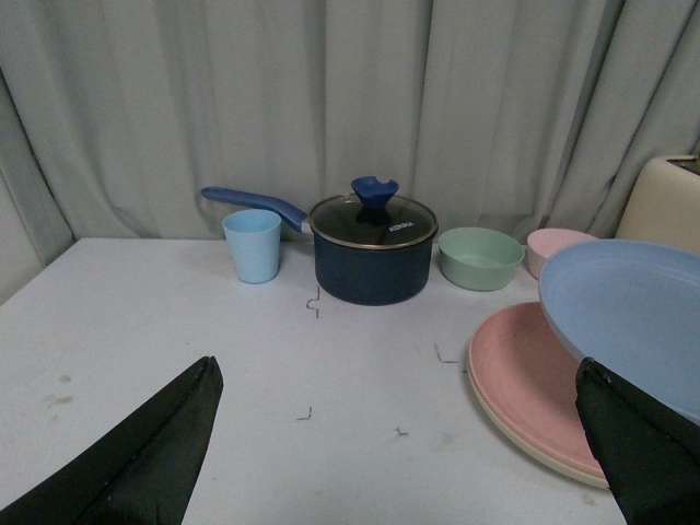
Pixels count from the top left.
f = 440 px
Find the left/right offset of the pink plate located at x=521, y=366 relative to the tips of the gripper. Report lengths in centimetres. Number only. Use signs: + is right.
17.2
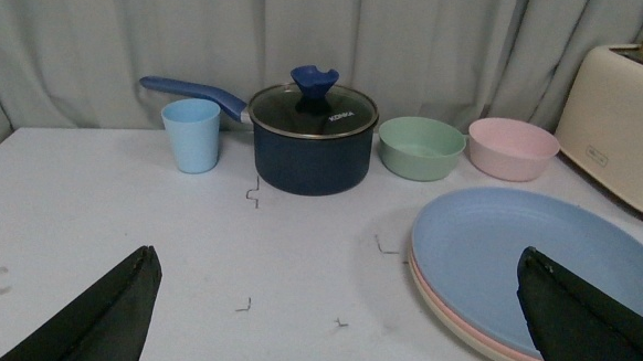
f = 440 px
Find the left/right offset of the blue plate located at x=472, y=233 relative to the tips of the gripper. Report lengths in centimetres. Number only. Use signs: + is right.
19.6
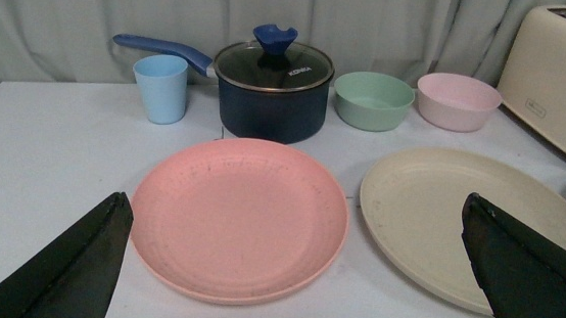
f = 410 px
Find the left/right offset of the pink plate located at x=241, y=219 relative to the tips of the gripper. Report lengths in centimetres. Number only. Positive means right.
-1.9
